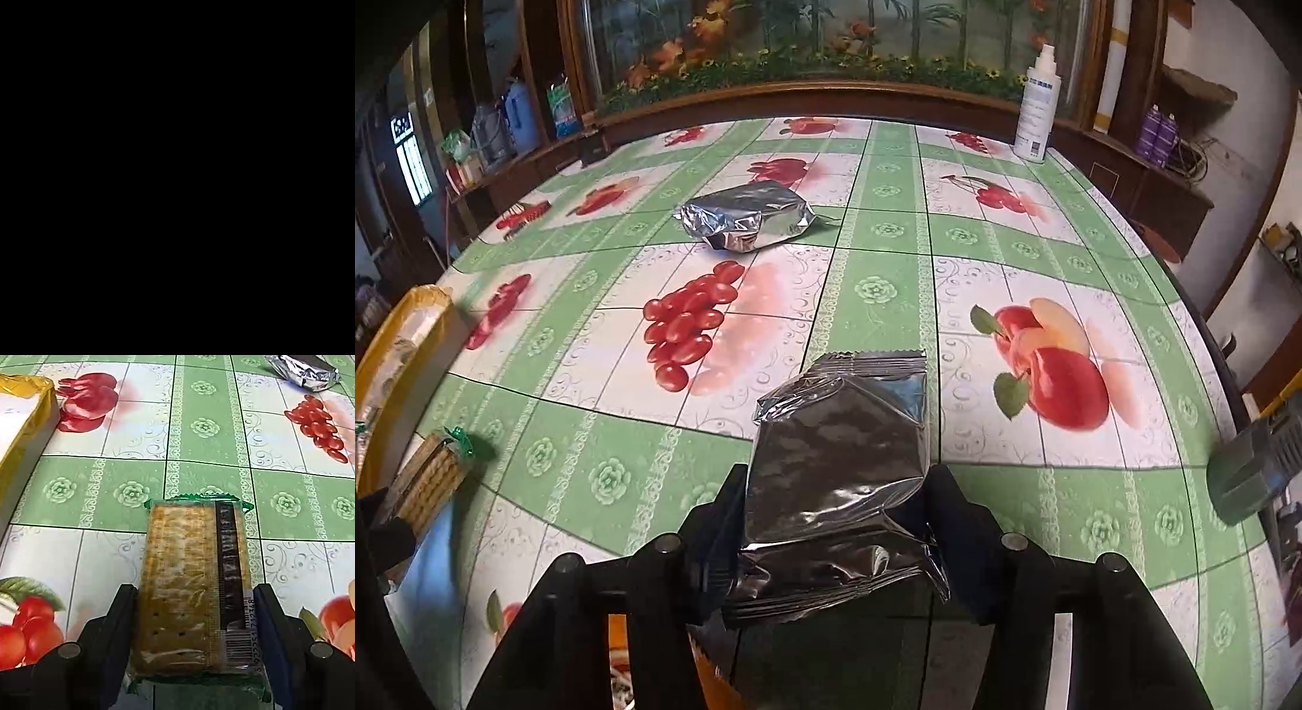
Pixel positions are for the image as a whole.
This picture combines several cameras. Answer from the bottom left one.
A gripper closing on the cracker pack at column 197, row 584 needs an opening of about 0.044 m.
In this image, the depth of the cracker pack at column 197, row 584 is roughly 0.117 m.
